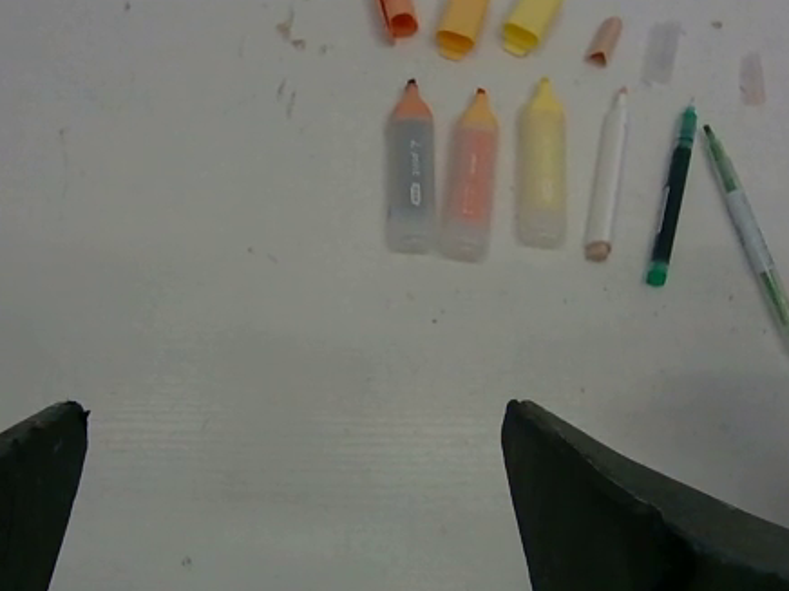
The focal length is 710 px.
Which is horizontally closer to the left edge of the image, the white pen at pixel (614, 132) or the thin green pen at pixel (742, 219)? the white pen
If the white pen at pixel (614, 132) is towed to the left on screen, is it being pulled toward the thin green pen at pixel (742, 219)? no
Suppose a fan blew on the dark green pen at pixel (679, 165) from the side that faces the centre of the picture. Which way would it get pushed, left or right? right
